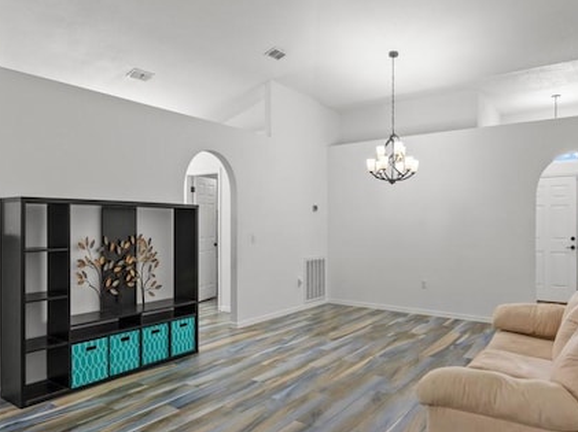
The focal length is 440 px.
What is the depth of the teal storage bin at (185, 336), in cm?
443.8
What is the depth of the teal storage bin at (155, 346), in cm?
415.2
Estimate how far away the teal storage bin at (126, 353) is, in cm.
389.5
